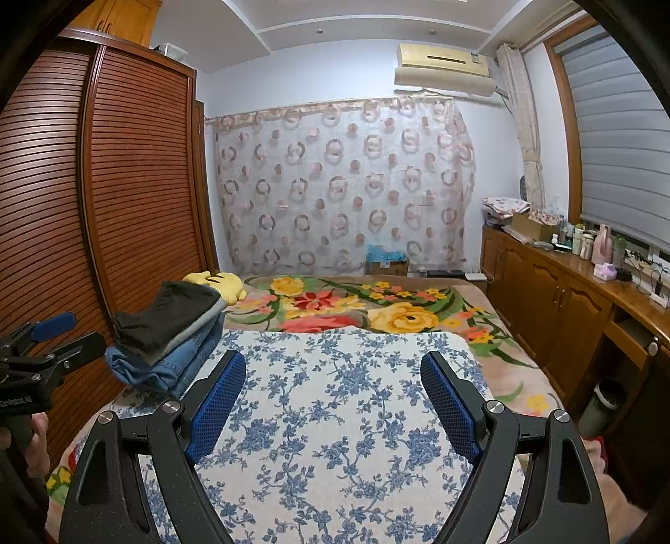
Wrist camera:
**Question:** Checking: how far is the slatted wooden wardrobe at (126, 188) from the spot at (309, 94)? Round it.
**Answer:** Around 1.7 meters.

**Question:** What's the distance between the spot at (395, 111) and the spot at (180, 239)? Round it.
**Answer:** 1.8 meters

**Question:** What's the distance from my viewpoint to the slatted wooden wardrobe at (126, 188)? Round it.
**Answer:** Around 0.8 meters.

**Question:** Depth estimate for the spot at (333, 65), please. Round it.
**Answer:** 1.6 meters.

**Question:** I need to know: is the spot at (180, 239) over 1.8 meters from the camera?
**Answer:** No

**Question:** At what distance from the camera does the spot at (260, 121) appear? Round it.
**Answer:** Maybe 1.9 meters.

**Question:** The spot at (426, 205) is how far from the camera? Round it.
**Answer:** Somewhere near 2.0 meters.

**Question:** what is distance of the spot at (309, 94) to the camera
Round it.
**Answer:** I'd estimate 1.8 meters.

